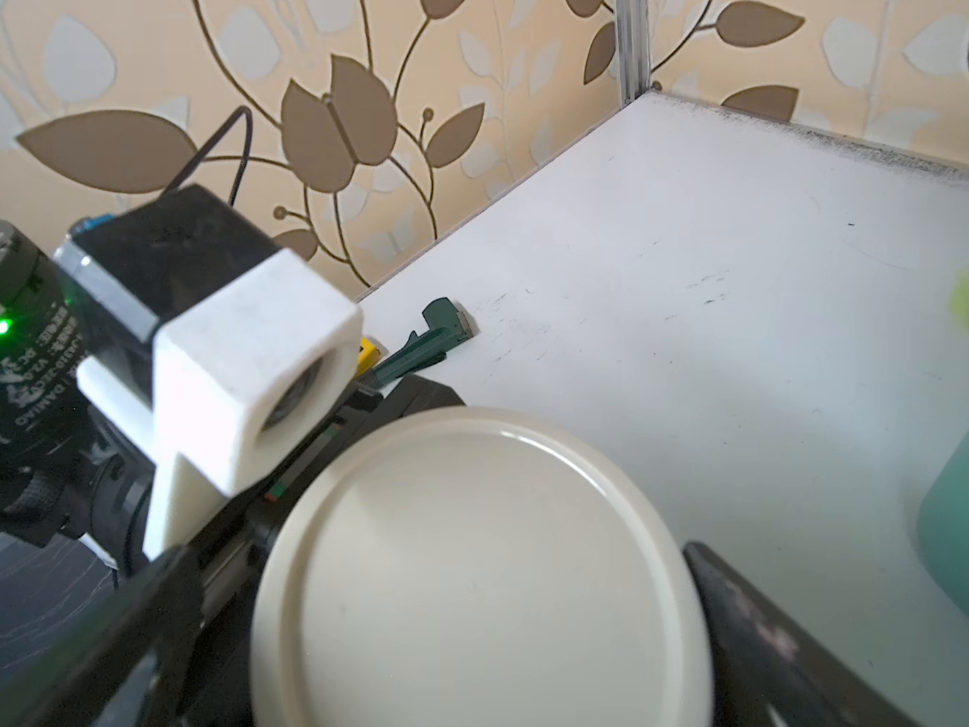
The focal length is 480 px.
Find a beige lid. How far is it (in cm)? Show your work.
Pixel: (476, 595)
Opposite edges: (264, 572), (687, 572)
Span in pixels = 687 - 264 = 423 px
True span ~ 7.8 cm
Depth = focal length * true span / span in pixels = 480 * 7.8 / 423 = 8.9 cm
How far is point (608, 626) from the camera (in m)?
0.080
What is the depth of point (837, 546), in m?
0.316
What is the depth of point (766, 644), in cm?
6.6
